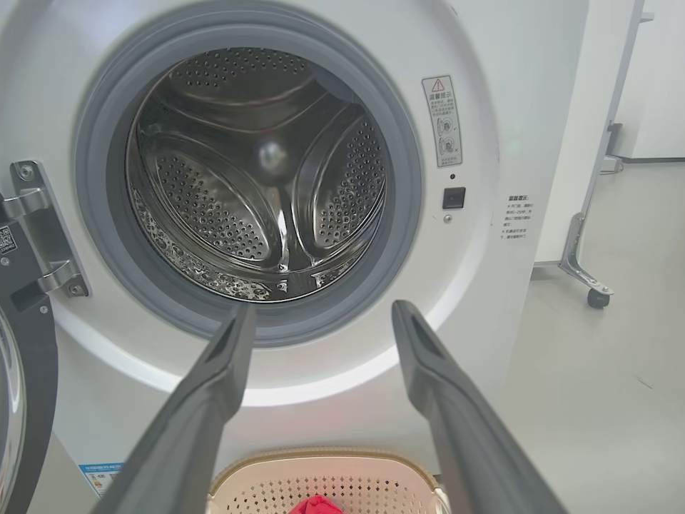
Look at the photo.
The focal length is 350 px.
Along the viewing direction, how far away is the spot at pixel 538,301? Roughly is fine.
About 124 centimetres.
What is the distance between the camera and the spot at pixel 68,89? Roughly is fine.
About 28 centimetres.
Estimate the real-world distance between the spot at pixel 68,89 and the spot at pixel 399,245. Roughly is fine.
About 35 centimetres.
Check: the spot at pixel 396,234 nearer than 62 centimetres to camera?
Yep.
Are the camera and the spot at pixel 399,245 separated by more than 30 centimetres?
Yep.
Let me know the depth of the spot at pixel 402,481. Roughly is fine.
About 46 centimetres.
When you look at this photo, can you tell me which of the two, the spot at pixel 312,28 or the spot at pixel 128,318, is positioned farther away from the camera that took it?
The spot at pixel 128,318.
